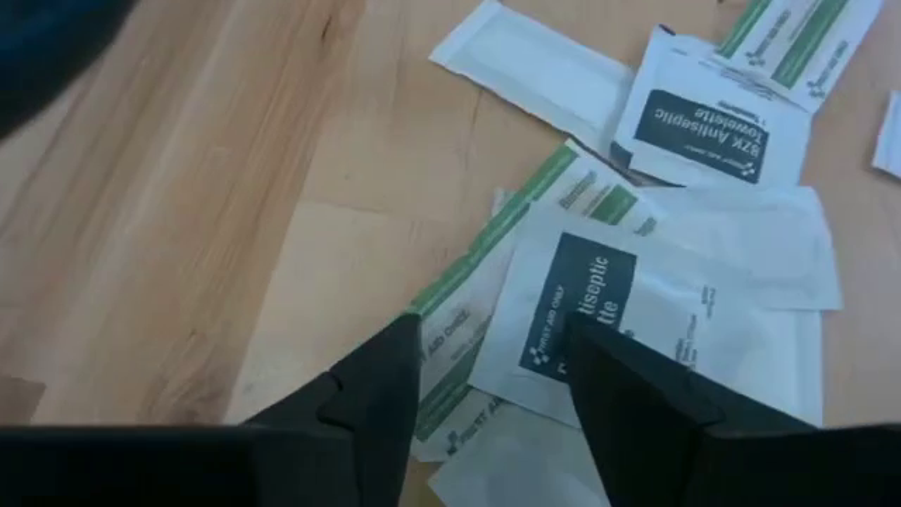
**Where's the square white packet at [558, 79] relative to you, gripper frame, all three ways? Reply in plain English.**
0.023m right, 0.059m up and 0.057m forward in the gripper frame.

